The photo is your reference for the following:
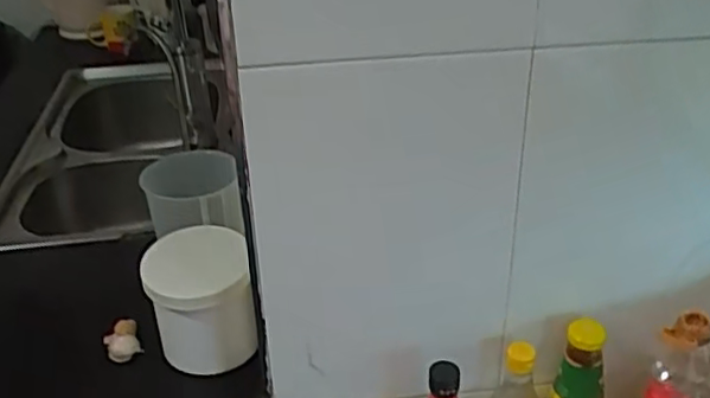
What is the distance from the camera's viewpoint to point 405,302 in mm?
1199

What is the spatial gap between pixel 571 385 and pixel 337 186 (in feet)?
1.24

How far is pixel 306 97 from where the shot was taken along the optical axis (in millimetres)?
800

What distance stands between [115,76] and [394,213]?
3.687 ft

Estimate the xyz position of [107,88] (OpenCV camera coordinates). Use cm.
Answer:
(-61.5, -27.5, 188.0)

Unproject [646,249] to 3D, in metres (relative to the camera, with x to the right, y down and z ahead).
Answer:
(0.377, 0.065, 0.977)

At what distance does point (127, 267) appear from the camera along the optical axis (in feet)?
6.53

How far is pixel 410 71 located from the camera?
0.69 meters

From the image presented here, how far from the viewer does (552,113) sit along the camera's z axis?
83.5cm

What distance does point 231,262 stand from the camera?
0.85 metres

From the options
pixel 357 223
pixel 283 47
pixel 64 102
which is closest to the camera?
pixel 283 47

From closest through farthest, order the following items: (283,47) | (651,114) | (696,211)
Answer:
1. (283,47)
2. (651,114)
3. (696,211)

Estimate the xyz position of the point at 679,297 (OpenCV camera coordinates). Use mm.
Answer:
(364, 111, 846)

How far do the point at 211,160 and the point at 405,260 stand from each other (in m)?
0.32

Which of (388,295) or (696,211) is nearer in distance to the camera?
(696,211)

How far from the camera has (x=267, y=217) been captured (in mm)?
1092

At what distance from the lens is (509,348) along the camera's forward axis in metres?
0.79

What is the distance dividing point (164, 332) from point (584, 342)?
18.82 inches

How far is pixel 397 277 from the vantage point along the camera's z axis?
115.5cm

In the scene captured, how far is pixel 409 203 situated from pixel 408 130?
183 mm

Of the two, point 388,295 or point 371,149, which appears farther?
point 388,295

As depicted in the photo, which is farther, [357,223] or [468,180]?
[357,223]

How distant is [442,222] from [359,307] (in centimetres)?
28.6
